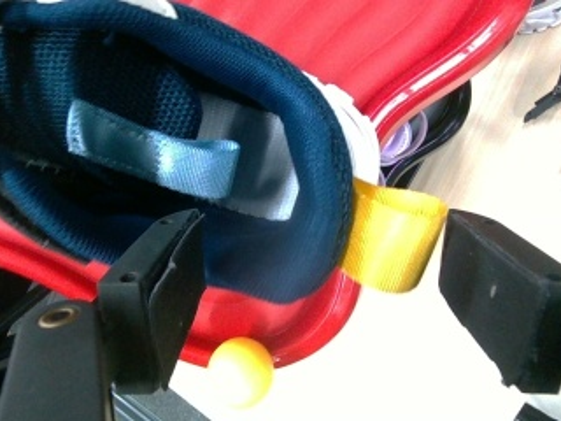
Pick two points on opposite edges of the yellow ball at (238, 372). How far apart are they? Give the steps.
True span ≈ 2.9 cm
Edges: (209, 372), (272, 372)
Apparent span = 272 - 209 = 63 px
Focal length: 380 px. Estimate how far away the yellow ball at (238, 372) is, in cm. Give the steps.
Depth = focal length * true span / apparent span = 380 * 2.9 / 63 = 17.5 cm
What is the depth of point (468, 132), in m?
0.458
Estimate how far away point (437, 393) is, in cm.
47.0
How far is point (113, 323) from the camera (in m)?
0.066
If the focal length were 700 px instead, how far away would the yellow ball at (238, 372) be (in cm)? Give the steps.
Depth = focal length * true span / apparent span = 700 * 2.9 / 63 = 32.2 cm
